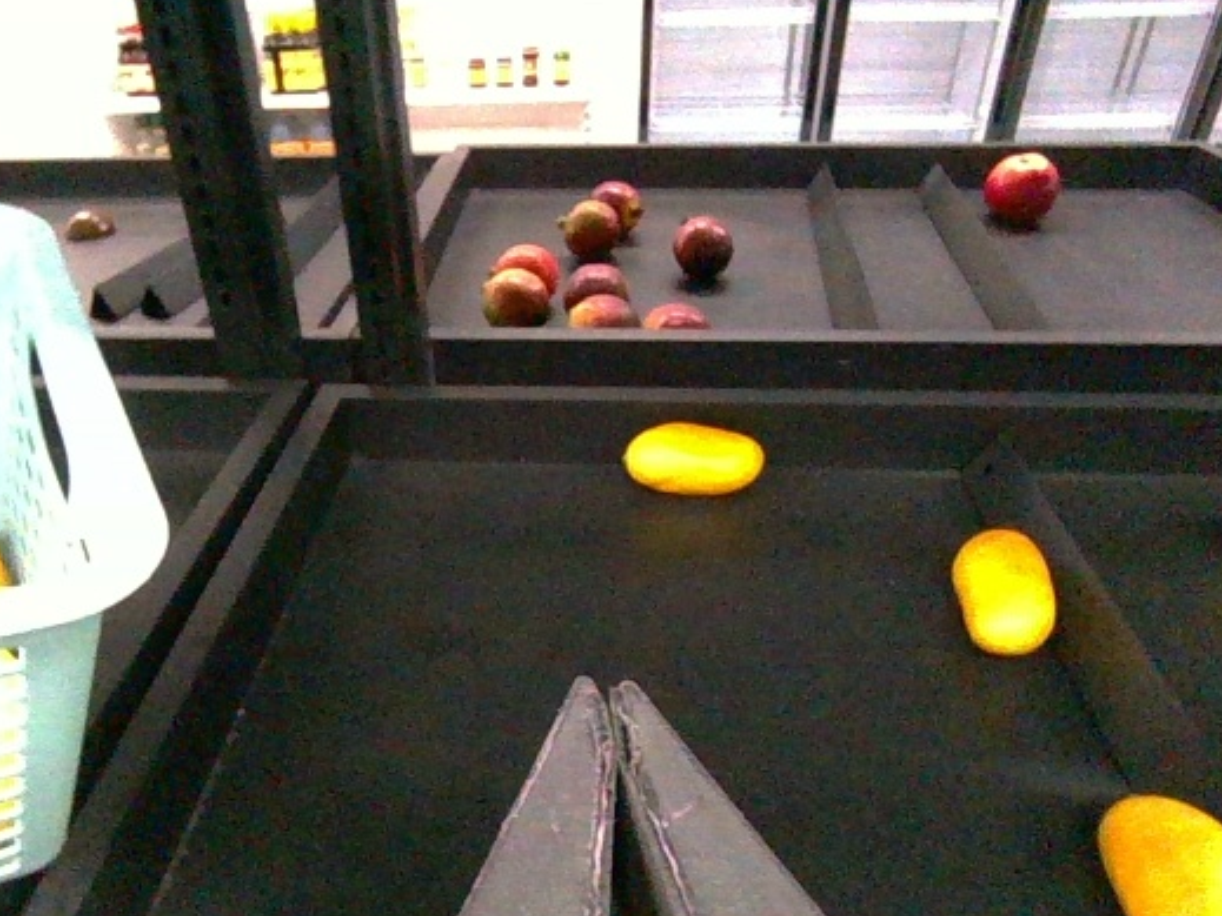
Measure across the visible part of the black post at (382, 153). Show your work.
True span ≈ 6.4 cm
Endpoints: (338, 158), (410, 151)
Span in pixels = √((410 − 338)² + (158 − 151)²) = 72 px
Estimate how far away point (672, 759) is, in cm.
8.5
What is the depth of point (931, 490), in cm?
84.4
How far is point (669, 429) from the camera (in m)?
0.851
